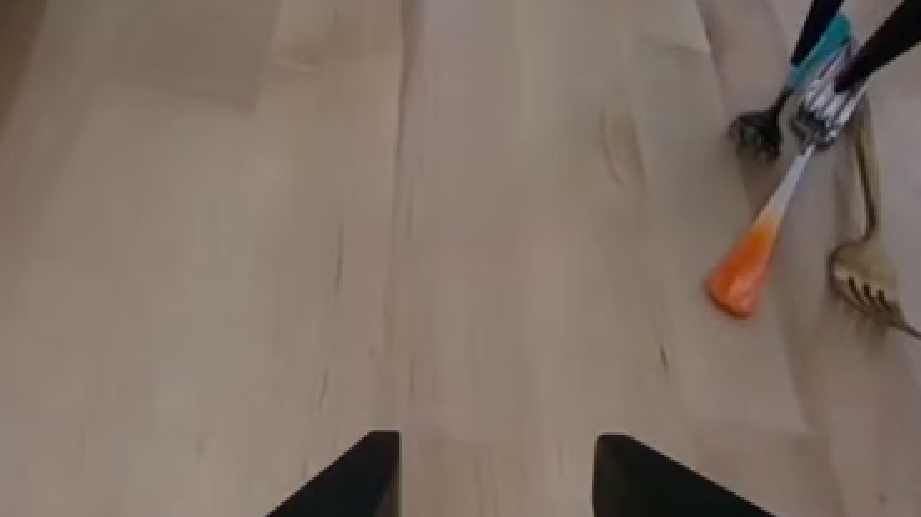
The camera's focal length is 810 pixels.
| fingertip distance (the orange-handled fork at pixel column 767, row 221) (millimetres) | 221 |
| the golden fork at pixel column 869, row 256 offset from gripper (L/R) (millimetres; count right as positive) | 151 |
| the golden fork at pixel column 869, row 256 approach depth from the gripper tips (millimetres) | 196 |
